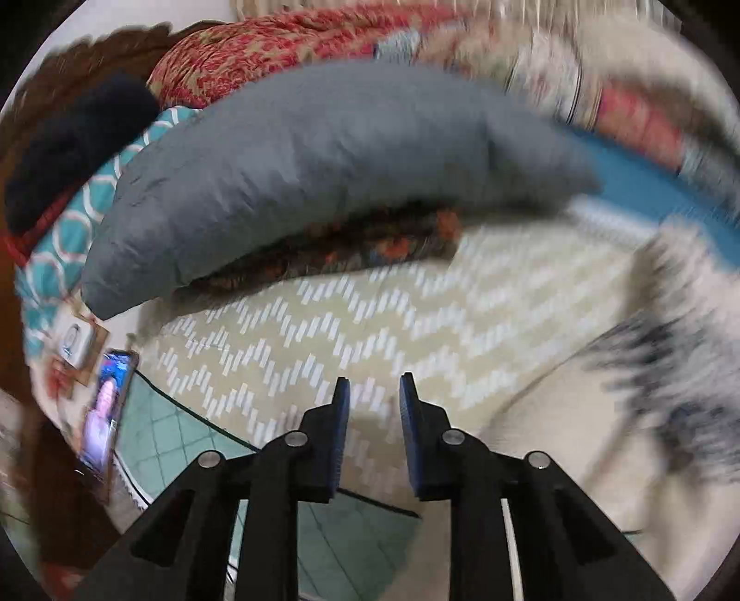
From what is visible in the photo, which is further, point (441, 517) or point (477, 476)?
point (441, 517)

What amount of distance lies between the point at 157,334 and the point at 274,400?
131 millimetres

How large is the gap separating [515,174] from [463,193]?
0.045 m

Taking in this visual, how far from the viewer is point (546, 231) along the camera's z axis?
21.2cm

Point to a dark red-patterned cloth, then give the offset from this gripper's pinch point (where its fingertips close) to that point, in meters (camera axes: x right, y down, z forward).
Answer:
(361, 244), offset (-0.006, -0.082, 0.059)

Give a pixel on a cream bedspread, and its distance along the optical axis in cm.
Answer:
[351, 323], 17.9 cm

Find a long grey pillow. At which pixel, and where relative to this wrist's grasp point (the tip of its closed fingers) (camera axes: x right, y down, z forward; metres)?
[323,162], offset (-0.025, -0.115, 0.003)

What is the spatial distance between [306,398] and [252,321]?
6.8cm

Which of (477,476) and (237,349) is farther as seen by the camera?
(237,349)

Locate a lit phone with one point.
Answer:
(107, 407)

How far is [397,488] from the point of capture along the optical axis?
0.128m

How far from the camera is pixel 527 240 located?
20.9cm

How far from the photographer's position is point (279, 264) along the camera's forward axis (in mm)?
195

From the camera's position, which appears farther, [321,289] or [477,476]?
[321,289]

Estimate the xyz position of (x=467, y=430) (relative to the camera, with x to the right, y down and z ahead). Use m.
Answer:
(0.053, 0.064, 0.142)

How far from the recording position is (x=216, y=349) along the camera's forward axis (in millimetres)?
176

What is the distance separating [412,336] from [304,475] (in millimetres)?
119

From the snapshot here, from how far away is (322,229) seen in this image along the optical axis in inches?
7.24

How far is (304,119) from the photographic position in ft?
0.451

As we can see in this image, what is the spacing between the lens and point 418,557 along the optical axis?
0.349ft

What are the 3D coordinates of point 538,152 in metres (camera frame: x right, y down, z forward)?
(0.122, -0.117, 0.156)
